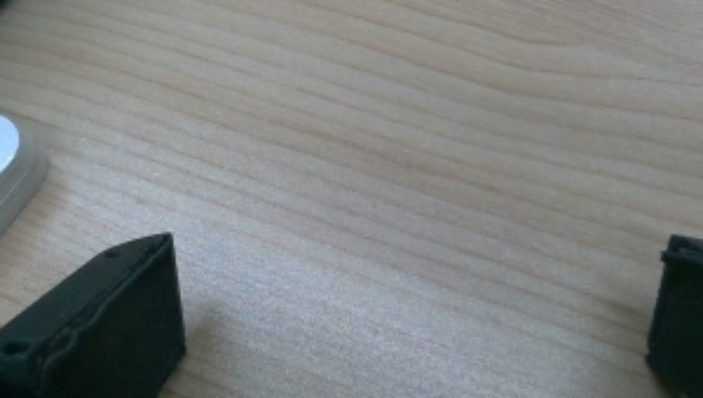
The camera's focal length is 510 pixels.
Query: Which is closest to the camera between the spot at (195, 78) and the spot at (43, 270)?
A: the spot at (43, 270)
B: the spot at (195, 78)
Result: A
